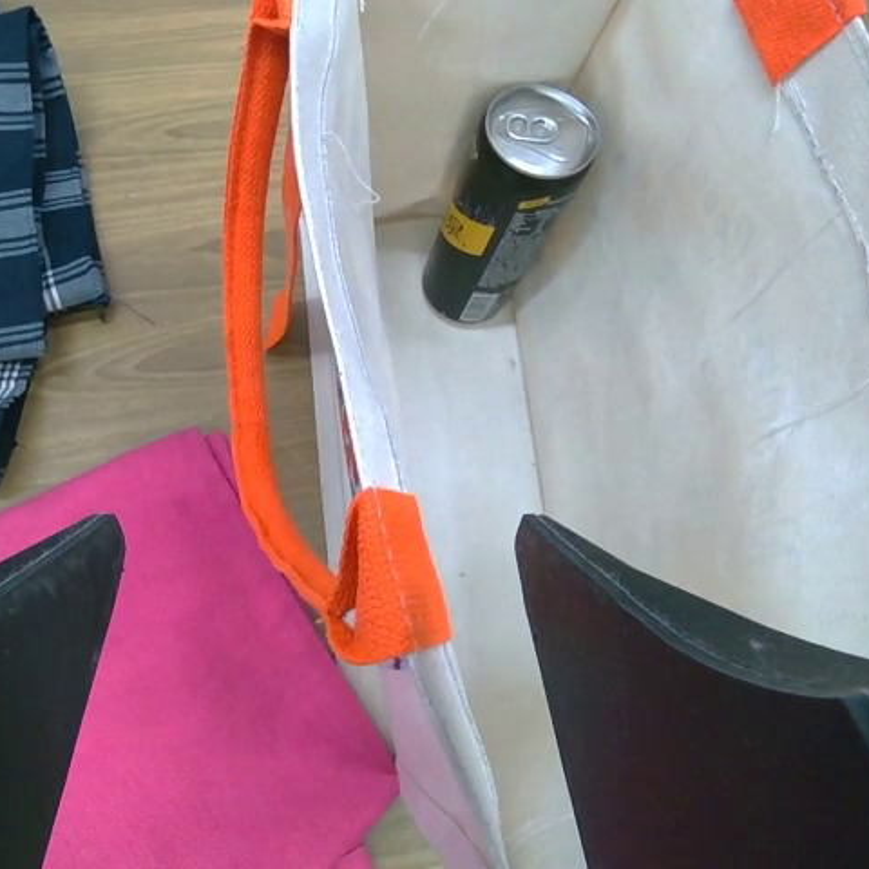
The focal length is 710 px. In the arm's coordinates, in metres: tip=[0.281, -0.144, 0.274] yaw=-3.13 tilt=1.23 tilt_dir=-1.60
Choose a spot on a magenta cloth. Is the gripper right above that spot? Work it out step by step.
Magenta cloth: at (230, 750)
Spot straight below the gripper: (283, 632)
Offset right in the picture ≈ -0.024 m
Offset up in the picture ≈ -0.057 m
Picture right, in the arm's axes = (cos(yaw), sin(yaw)) = (cos(-3.13), sin(-3.13)) = (-1.000, -0.012)
Picture up, in the arm's axes = (-sin(yaw), cos(yaw)) = (0.012, -1.000)
Move = offset right × picture right + offset up × picture up = -0.024 × (-1.000, -0.012) + (-0.057) × (0.012, -1.000) = (0.023, 0.057) m
Goal = tip + move = (0.281, -0.144) + (0.023, 0.057) = (0.304, -0.087) m
Distance to move = √(0.023² + 0.057²) = 0.061 m
Lined up (within 0.02 m)? 0.061 ≥ 0.02, so no
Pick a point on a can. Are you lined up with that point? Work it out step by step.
Can: at (536, 140)
Spot straight below the gripper: (283, 632)
Offset right in the picture ≈ 0.106 m
Offset up in the picture ≈ 0.210 m
Picture right, in the arm's axes = (cos(yaw), sin(yaw)) = (cos(-3.13), sin(-3.13)) = (-1.000, -0.012)
Picture up, in the arm's axes = (-sin(yaw), cos(yaw)) = (0.012, -1.000)
Move = offset right × picture right + offset up × picture up = 0.106 × (-1.000, -0.012) + 0.210 × (0.012, -1.000) = (-0.103, -0.211) m
Goal = tip + move = (0.281, -0.144) + (-0.103, -0.211) = (0.178, -0.355) m
Distance to move = √((-0.103)² + (-0.211)²) = 0.235 m
Lined up (within 0.02 m)? 0.235 ≥ 0.02, so no
